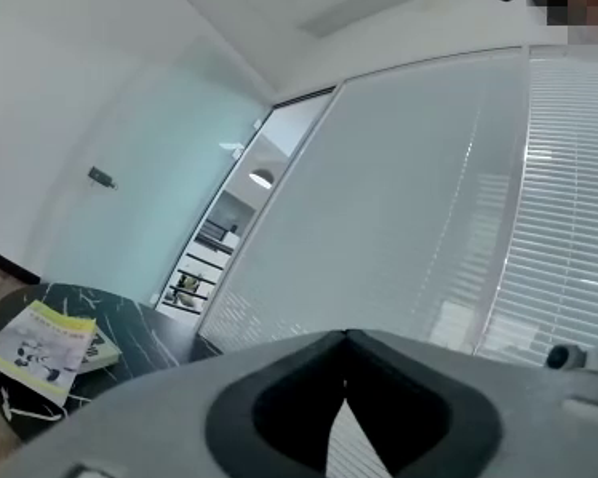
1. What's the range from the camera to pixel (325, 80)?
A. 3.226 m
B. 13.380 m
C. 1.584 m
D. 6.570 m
C
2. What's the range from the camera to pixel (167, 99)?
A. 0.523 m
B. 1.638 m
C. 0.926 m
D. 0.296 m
B
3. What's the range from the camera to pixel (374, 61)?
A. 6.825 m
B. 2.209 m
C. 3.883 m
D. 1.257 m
D
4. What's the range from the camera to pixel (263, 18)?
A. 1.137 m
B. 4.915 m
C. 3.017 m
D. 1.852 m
D
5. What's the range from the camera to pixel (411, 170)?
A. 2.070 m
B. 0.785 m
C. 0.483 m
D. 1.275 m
B
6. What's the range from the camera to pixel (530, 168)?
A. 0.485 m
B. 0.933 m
A
